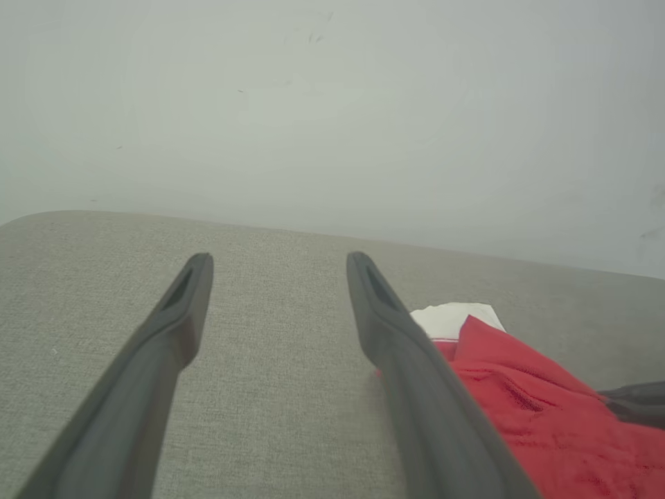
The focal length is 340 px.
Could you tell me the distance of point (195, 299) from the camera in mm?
81

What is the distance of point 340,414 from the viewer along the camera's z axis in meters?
0.239

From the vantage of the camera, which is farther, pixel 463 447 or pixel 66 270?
pixel 66 270

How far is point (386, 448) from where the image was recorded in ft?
0.744

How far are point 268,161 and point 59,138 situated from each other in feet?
1.207

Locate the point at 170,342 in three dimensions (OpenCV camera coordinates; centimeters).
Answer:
(-3.5, 2.0, 7.0)

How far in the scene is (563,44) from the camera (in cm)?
54.6

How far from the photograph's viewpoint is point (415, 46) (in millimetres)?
522

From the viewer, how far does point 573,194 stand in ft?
2.231

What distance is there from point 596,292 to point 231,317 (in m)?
0.472

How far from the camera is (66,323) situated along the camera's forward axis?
0.825 ft

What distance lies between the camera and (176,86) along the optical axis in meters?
0.507

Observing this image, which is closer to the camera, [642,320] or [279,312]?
[279,312]

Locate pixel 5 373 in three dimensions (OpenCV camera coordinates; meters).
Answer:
(-0.227, 0.088, 0.205)

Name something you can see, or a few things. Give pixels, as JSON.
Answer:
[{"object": "garment", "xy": [542, 409]}]

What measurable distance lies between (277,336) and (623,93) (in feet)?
2.311

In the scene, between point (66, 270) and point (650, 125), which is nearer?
point (66, 270)

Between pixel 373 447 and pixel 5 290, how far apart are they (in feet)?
1.119
